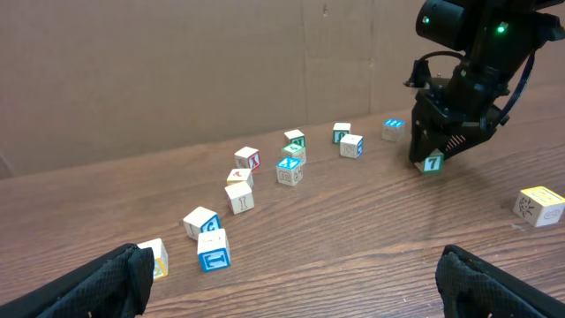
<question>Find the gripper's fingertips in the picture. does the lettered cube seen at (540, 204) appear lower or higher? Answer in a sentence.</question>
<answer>The lettered cube seen at (540, 204) is higher in the picture.</answer>
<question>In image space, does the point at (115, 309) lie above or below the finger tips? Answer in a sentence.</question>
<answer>The point at (115, 309) appears below the finger tips in the photo.</answer>
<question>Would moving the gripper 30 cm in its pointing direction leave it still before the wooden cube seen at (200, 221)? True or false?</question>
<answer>false</answer>
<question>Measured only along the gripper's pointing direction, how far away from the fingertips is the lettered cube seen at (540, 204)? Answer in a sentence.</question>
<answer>That'd be 18.4 cm.</answer>
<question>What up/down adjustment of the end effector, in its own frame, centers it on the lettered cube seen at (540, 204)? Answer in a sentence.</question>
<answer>It's 10.6 cm down.</answer>
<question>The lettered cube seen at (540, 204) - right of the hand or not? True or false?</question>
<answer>true</answer>
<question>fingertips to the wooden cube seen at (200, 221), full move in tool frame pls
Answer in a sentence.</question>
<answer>It's 9.8 cm left, 14.3 cm down and 20.2 cm forward in the gripper's frame.</answer>
